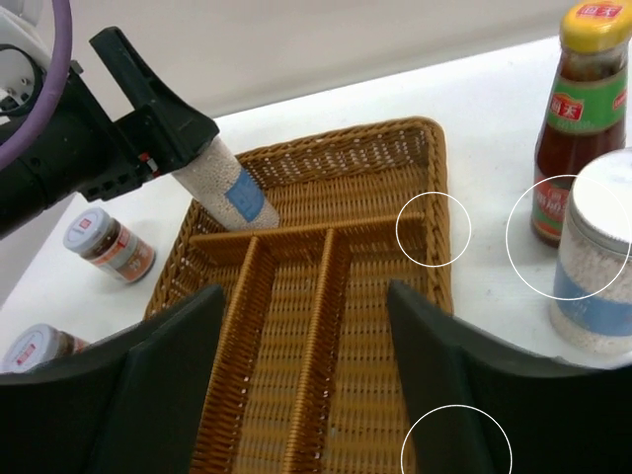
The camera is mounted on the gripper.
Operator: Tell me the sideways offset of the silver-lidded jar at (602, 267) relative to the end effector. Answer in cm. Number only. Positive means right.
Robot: 14.7
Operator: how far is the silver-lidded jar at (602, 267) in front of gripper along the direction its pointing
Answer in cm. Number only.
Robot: 3.1
